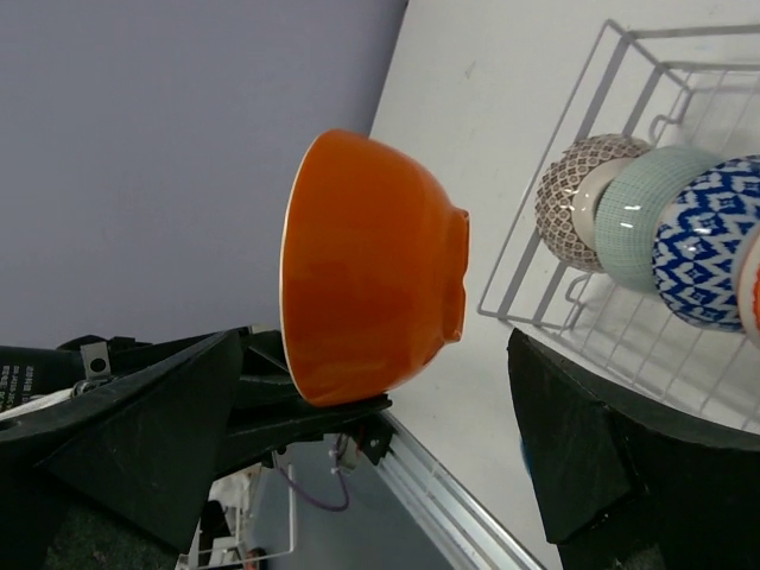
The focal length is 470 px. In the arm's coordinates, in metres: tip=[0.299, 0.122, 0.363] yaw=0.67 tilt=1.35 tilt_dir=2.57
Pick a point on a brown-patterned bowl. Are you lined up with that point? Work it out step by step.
Brown-patterned bowl: at (582, 196)
Spot straight below the gripper: right of the picture
Offset right in the picture ≈ -0.050 m
Offset up in the picture ≈ 0.139 m
Picture right, in the arm's axes = (cos(yaw), sin(yaw)) = (cos(0.67), sin(0.67)) = (0.784, 0.621)
Picture up, in the arm's axes = (-sin(yaw), cos(yaw)) = (-0.621, 0.784)
Move = offset right × picture right + offset up × picture up = -0.050 × (0.784, 0.621) + 0.139 × (-0.621, 0.784) = (-0.126, 0.078) m
New position = tip + move = (0.299, 0.122) + (-0.126, 0.078) = (0.173, 0.200) m
Length of the move = √((-0.126)² + 0.078²) = 0.148 m
Lined up (within 0.02 m)? 0.148 ≥ 0.02, so no
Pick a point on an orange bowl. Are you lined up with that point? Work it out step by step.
Orange bowl: at (368, 273)
Spot straight below the gripper: right of the picture
Offset right in the picture ≈ 0.002 m
Offset up in the picture ≈ 0.022 m
Picture right, in the arm's axes = (cos(yaw), sin(yaw)) = (cos(0.67), sin(0.67)) = (0.784, 0.621)
Picture up, in the arm's axes = (-sin(yaw), cos(yaw)) = (-0.621, 0.784)
Move = offset right × picture right + offset up × picture up = 0.002 × (0.784, 0.621) + 0.022 × (-0.621, 0.784) = (-0.012, 0.018) m
New position = tip + move = (0.299, 0.122) + (-0.012, 0.018) = (0.287, 0.140) m
Length of the move = √((-0.012)² + 0.018²) = 0.022 m
Lined up (within 0.02 m)? 0.022 ≥ 0.02, so no
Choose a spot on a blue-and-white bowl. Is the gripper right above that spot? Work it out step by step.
Blue-and-white bowl: at (713, 238)
Spot straight below the gripper: right of the picture
Offset right in the picture ≈ 0.028 m (measured parallel to the ground, though from here the point appears left of the landing spot)
Offset up in the picture ≈ 0.079 m
Picture right, in the arm's axes = (cos(yaw), sin(yaw)) = (cos(0.67), sin(0.67)) = (0.784, 0.621)
Picture up, in the arm's axes = (-sin(yaw), cos(yaw)) = (-0.621, 0.784)
Move = offset right × picture right + offset up × picture up = 0.028 × (0.784, 0.621) + 0.079 × (-0.621, 0.784) = (-0.027, 0.079) m
New position = tip + move = (0.299, 0.122) + (-0.027, 0.079) = (0.272, 0.201) m
Length of the move = √((-0.027)² + 0.079²) = 0.083 m
Lined up (within 0.02 m)? 0.083 ≥ 0.02, so no
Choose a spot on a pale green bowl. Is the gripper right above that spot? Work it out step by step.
Pale green bowl: at (647, 208)
Spot straight below the gripper: right of the picture
Offset right in the picture ≈ -0.006 m
Offset up in the picture ≈ 0.112 m
Picture right, in the arm's axes = (cos(yaw), sin(yaw)) = (cos(0.67), sin(0.67)) = (0.784, 0.621)
Picture up, in the arm's axes = (-sin(yaw), cos(yaw)) = (-0.621, 0.784)
Move = offset right × picture right + offset up × picture up = -0.006 × (0.784, 0.621) + 0.112 × (-0.621, 0.784) = (-0.074, 0.084) m
New position = tip + move = (0.299, 0.122) + (-0.074, 0.084) = (0.225, 0.206) m
Length of the move = √((-0.074)² + 0.084²) = 0.112 m
Lined up (within 0.02 m)? 0.112 ≥ 0.02, so no
